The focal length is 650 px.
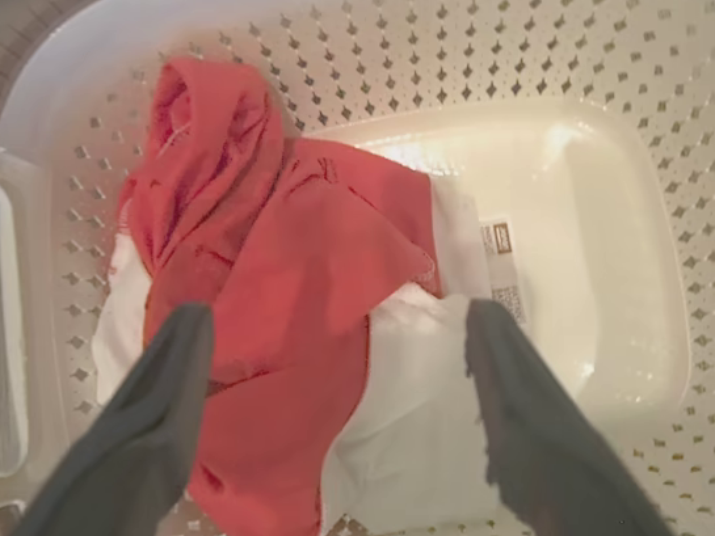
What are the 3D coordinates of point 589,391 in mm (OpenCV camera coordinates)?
(119, 63, 335)

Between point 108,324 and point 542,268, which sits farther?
point 542,268

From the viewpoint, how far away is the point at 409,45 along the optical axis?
26.5 centimetres

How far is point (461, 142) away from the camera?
1.127ft

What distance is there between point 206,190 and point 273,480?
0.408ft

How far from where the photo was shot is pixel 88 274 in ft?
0.917

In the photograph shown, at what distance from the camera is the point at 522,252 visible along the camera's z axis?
350 millimetres

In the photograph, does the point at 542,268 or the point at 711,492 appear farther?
the point at 542,268

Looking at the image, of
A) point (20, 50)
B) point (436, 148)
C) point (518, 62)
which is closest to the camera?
point (20, 50)

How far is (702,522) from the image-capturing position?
9.48 inches

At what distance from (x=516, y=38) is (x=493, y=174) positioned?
4.01 inches

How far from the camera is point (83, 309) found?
27.4 centimetres

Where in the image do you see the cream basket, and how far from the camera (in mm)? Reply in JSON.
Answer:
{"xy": [706, 182], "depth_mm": 263}

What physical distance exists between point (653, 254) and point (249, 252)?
19.5 centimetres

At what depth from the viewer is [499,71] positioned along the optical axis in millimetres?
284

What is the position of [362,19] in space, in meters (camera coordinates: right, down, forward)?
(0.002, -0.097, 0.250)

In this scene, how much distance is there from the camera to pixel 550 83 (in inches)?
11.38
